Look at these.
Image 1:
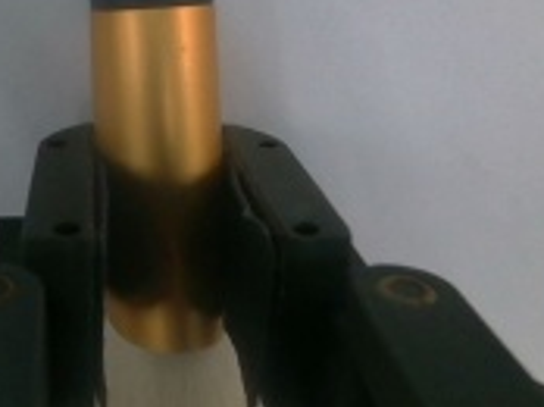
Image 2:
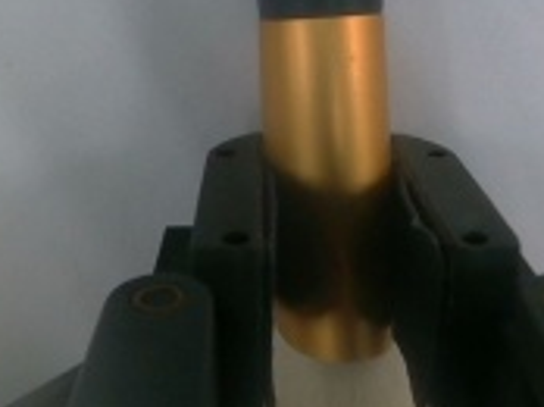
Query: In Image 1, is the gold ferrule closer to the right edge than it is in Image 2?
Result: No.
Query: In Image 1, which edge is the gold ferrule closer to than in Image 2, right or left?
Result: Left.
